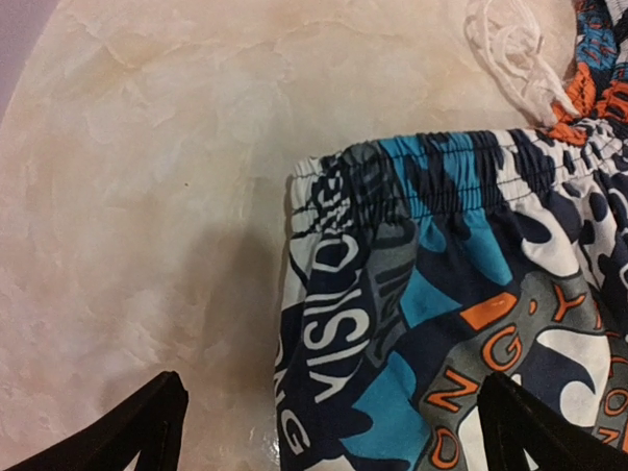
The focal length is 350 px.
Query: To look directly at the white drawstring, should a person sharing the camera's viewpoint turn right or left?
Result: right
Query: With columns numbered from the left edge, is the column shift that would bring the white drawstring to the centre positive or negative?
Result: negative
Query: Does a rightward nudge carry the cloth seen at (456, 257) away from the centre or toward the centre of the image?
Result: away from the centre
